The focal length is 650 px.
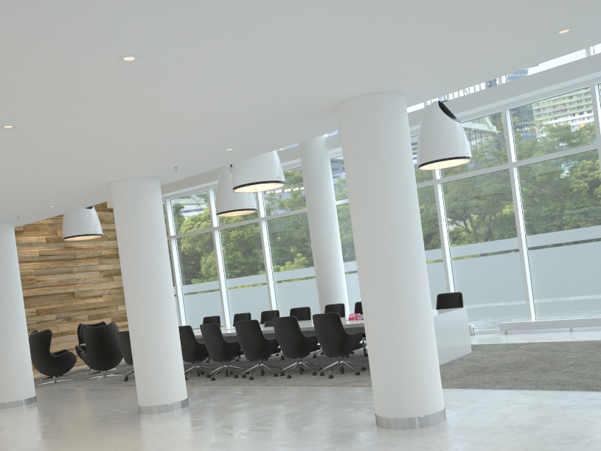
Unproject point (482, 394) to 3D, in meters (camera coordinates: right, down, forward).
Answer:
(1.98, 1.84, 7.02)

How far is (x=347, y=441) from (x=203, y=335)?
5676 mm

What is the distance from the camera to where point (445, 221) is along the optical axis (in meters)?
13.6

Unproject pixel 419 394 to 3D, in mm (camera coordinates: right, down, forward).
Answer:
(1099, 1552, 5909)

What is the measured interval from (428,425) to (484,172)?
7892 millimetres

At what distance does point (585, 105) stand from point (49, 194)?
9065mm

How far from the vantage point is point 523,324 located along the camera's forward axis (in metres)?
12.1

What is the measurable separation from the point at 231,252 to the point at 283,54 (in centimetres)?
1255

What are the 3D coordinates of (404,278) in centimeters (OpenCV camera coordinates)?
(95, 49, 600)

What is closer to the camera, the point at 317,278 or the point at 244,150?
the point at 244,150

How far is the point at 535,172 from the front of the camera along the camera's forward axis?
12397 mm

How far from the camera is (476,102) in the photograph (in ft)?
41.3

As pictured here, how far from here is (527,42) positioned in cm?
531

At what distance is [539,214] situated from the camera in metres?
12.3

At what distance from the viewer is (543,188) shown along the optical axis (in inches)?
484

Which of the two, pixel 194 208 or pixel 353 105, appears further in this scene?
pixel 194 208

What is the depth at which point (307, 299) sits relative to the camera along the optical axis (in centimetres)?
1572

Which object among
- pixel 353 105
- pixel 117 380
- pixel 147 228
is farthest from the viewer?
pixel 117 380

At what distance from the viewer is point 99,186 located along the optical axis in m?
8.93

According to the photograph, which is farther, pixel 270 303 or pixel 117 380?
pixel 270 303

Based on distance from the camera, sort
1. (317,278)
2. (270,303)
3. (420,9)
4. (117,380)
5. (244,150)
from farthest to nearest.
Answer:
(270,303), (317,278), (117,380), (244,150), (420,9)

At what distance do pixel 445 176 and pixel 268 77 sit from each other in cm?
888

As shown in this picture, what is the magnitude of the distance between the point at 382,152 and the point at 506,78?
7665 mm
